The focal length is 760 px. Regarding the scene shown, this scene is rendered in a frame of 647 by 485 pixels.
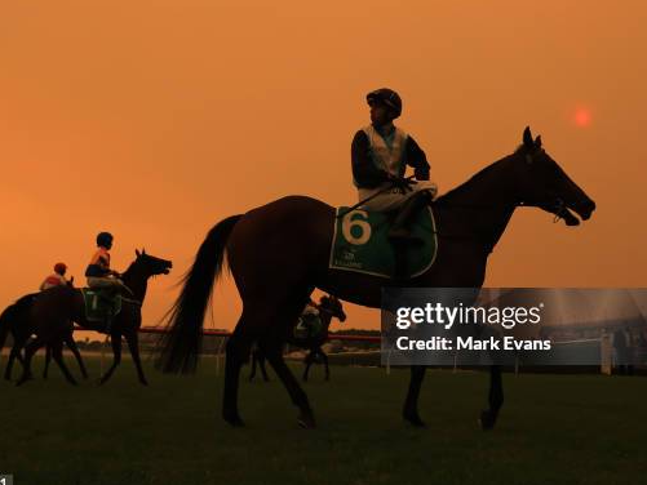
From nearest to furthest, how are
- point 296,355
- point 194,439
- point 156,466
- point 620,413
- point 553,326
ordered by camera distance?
point 156,466
point 194,439
point 620,413
point 553,326
point 296,355

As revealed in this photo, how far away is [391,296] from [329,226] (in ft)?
3.10

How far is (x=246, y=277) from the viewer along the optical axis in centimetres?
762

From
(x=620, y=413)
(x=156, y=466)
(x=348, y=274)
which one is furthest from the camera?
(x=620, y=413)

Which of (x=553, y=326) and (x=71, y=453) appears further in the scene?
(x=553, y=326)

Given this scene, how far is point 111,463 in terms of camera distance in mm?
5260

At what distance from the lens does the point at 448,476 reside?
15.8 ft

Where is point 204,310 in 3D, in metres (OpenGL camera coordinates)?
(-1.31, -0.75, -8.33)

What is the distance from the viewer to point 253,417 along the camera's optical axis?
27.6 ft

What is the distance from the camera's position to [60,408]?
30.2 ft

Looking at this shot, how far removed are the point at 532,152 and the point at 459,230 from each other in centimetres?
111

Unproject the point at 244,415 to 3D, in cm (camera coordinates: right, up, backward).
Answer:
(-89, -196, -854)

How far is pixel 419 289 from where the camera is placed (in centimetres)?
759

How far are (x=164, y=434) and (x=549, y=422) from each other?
4.22 metres

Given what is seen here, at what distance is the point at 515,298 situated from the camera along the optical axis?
47.8 feet

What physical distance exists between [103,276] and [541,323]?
27.8 ft

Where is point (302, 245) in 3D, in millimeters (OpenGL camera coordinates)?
(-208, -32, -7611)

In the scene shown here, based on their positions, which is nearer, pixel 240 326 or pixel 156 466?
pixel 156 466

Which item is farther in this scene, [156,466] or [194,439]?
[194,439]

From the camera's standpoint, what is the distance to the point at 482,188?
7895 mm

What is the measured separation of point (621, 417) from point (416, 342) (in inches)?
140

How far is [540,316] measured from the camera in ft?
47.6

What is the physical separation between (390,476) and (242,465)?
3.47 feet
